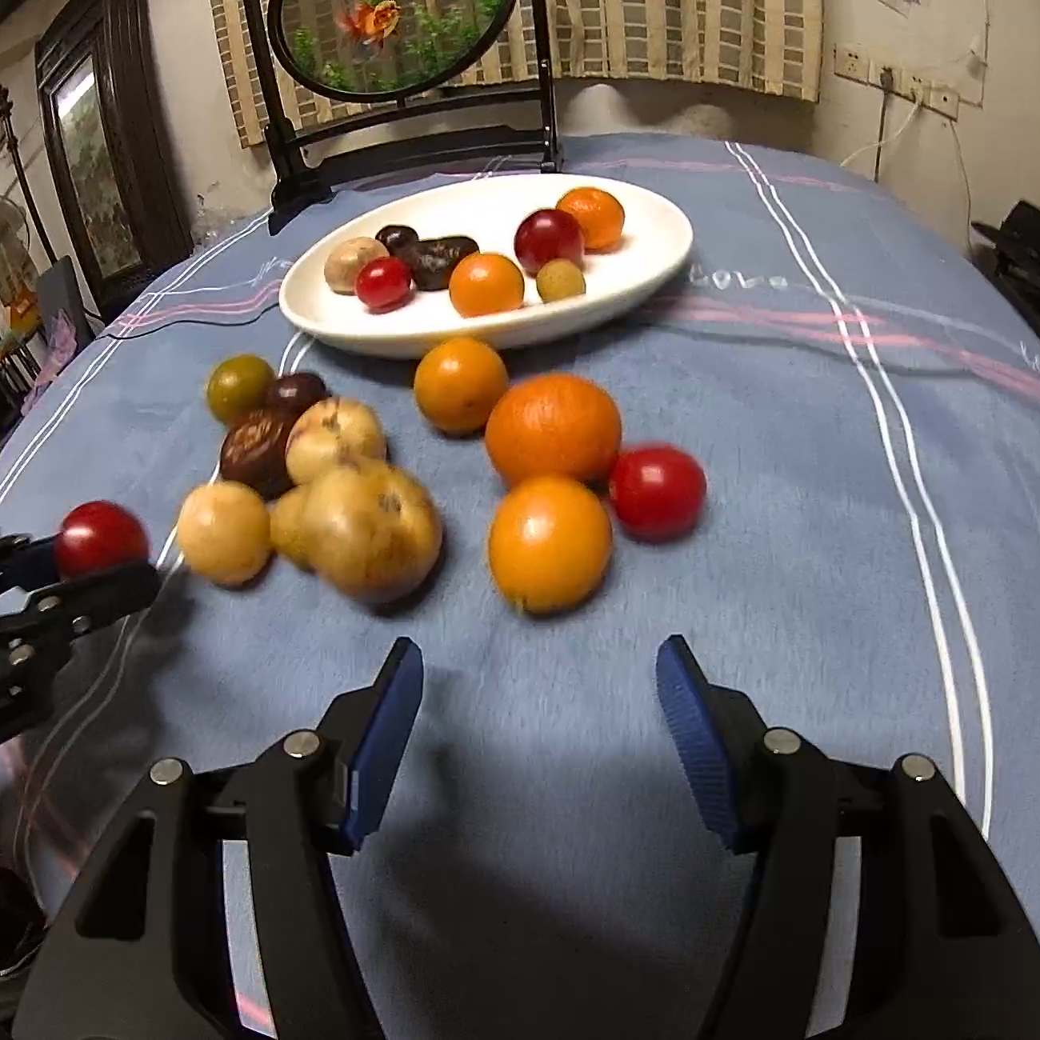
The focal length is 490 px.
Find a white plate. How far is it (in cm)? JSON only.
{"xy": [485, 211], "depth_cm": 33.2}
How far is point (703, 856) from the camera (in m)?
0.098
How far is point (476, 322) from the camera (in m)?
0.188
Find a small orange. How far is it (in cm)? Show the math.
Location: (551, 532)
Edge pixels: (550, 476), (550, 612)
Span in pixels = 612 − 476 = 136 px
Physical span ≈ 3.7 cm
Distance = focal length × physical span / span in pixels = 490 × 3.7 / 136 = 13.3 cm
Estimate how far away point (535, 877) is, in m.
0.099
